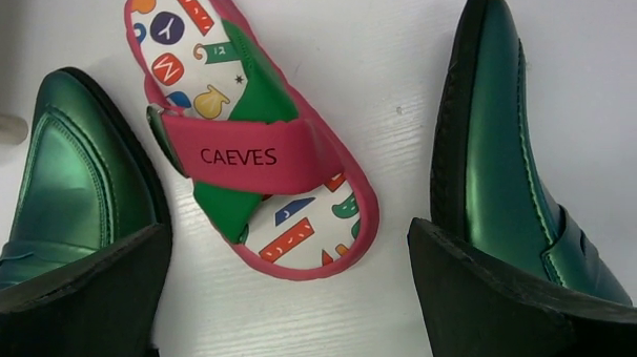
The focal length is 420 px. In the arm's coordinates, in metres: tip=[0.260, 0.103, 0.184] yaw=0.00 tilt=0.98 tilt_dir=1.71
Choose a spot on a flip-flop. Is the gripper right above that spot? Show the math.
Flip-flop: pixel (281, 186)
Where the gripper would land: (335, 224)
Gap right in the picture ≈ -0.024 m
Gap up in the picture ≈ 0.022 m
Picture right, in the arm's axes = (cos(yaw), sin(yaw)) = (cos(0.00), sin(0.00)) = (1.000, 0.000)
Picture up, in the arm's axes = (-sin(yaw), cos(yaw)) = (0.000, 1.000)
Move = gap right · picture right + gap up · picture up = -0.024 · (1.000, 0.000) + 0.022 · (0.000, 1.000) = (-0.024, 0.022) m
New position = tip + move = (0.260, 0.103) + (-0.024, 0.022) = (0.236, 0.125) m
Length of the move = √((-0.024)² + 0.022²) = 0.033 m
Lined up (within 0.02 m)? 0.033 ≥ 0.02, so no
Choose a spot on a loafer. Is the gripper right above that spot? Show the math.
Loafer: pixel (493, 202)
Where the gripper would land: (335, 224)
Gap right in the picture ≈ 0.085 m
Gap up in the picture ≈ 0.011 m
Picture right, in the arm's axes = (cos(yaw), sin(yaw)) = (cos(0.00), sin(0.00)) = (1.000, 0.000)
Picture up, in the arm's axes = (-sin(yaw), cos(yaw)) = (0.000, 1.000)
Move = gap right · picture right + gap up · picture up = 0.085 · (1.000, 0.000) + 0.011 · (0.000, 1.000) = (0.085, 0.011) m
New position = tip + move = (0.260, 0.103) + (0.085, 0.011) = (0.345, 0.114) m
Length of the move = √(0.085² + 0.011²) = 0.086 m
Lined up (within 0.02 m)? 0.086 ≥ 0.02, so no
